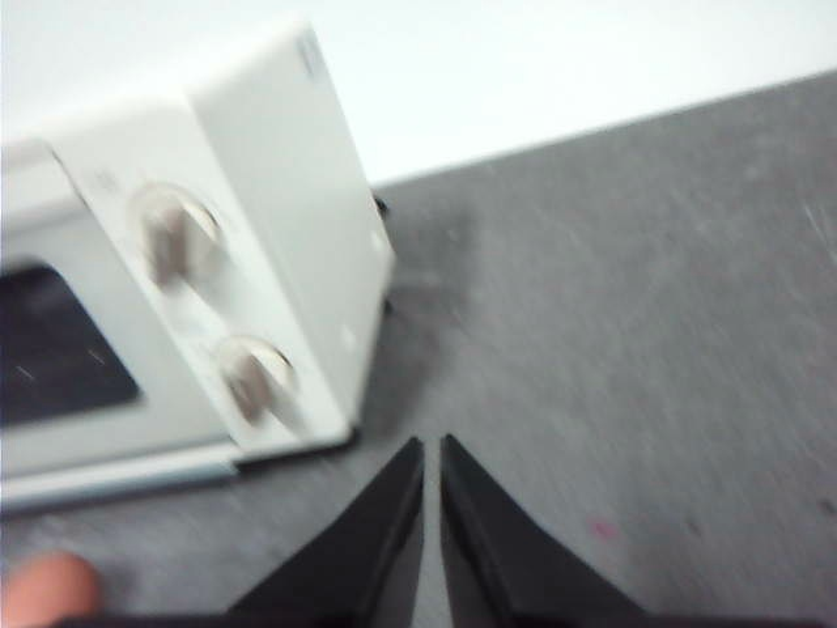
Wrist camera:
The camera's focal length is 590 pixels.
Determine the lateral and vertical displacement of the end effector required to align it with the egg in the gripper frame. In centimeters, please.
17.3 centimeters to the left and 14.4 centimeters down.
